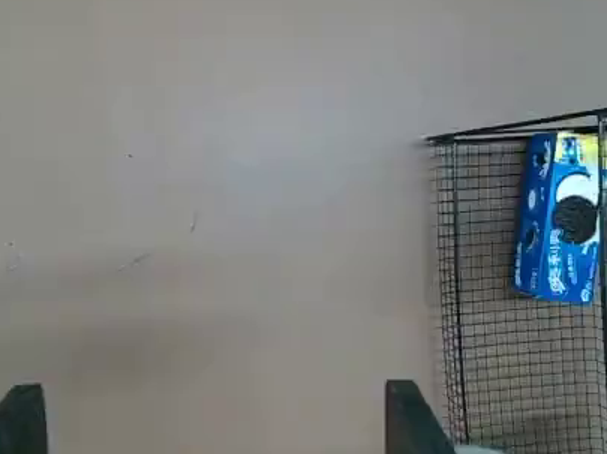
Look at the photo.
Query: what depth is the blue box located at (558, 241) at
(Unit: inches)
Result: Estimated at 23.2 inches.
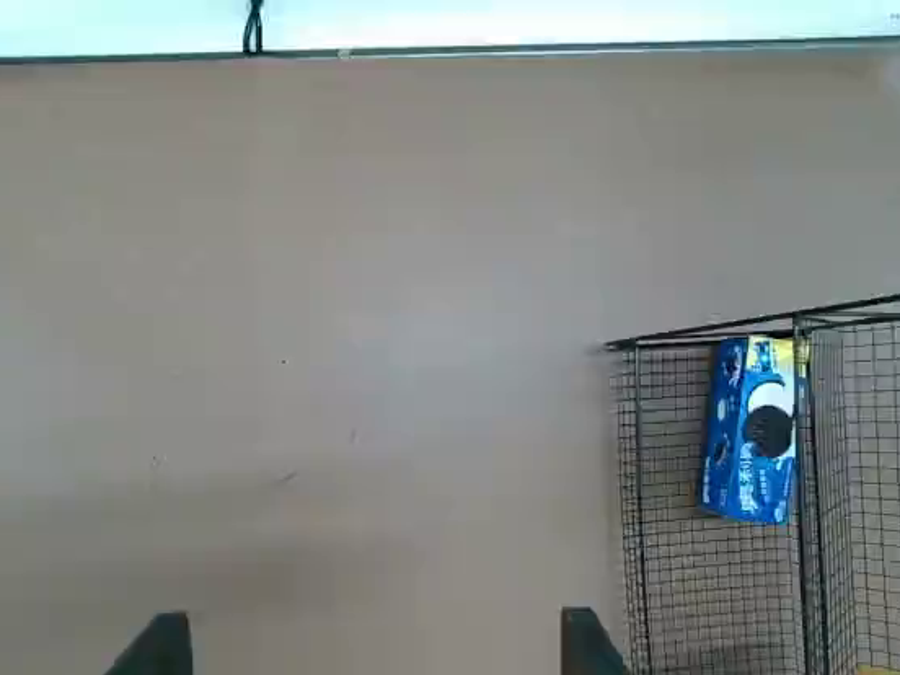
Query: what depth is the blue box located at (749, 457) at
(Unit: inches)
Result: Estimated at 23.2 inches.
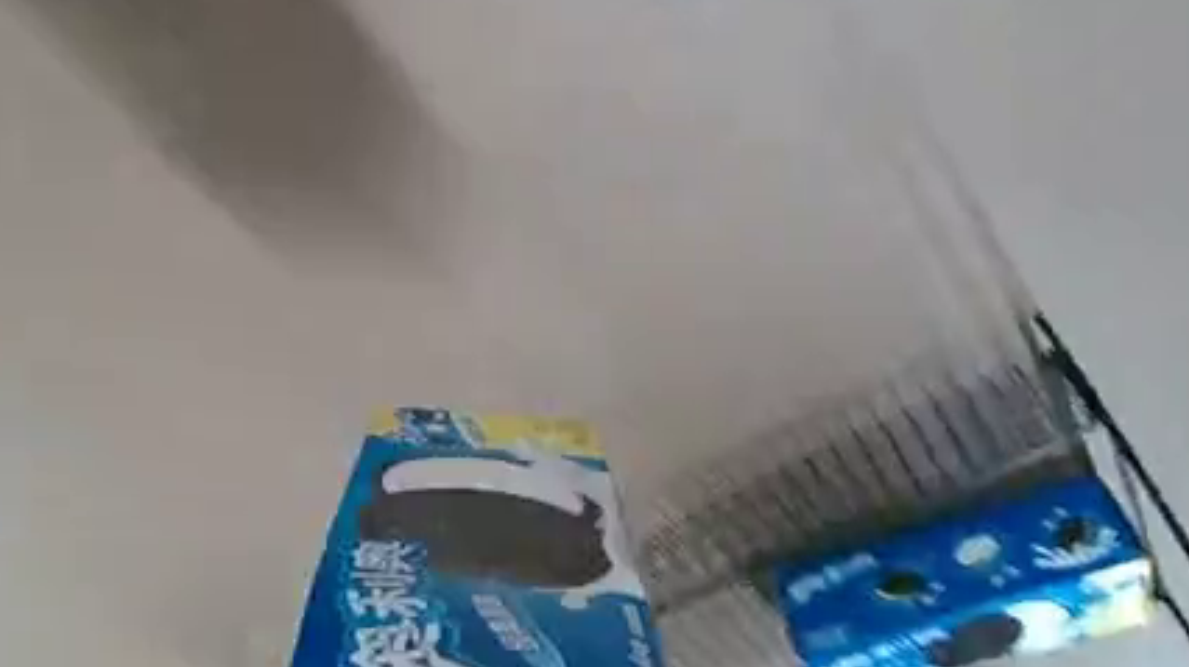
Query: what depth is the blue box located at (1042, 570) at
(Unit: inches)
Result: Estimated at 20.4 inches.
